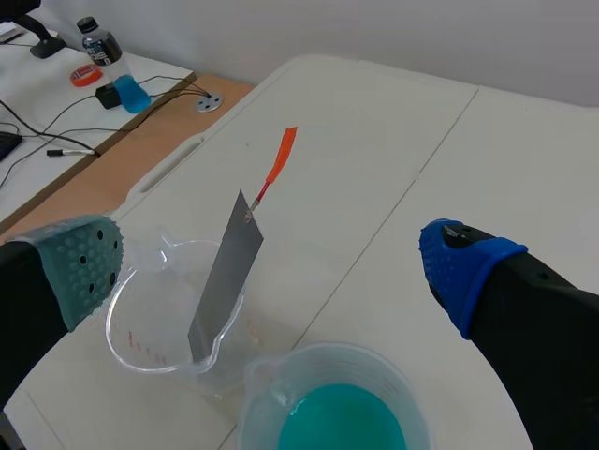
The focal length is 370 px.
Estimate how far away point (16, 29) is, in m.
1.399
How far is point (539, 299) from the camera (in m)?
0.071
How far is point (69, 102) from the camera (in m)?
1.016
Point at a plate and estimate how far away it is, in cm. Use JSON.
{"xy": [226, 274], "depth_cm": 23.2}
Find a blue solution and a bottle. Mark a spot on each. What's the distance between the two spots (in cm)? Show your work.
Blue solution: at (339, 420), depth ≈ 23.4 cm
Bottle: at (98, 42), depth ≈ 78.9 cm
Difference across the image ≈ 70.2 cm
Depth difference = 78.9 - 23.4 = 55.5 cm
Distance = √(difference across the image² + depth difference²) = √(70.2² + 55.5²) = 89.5 cm
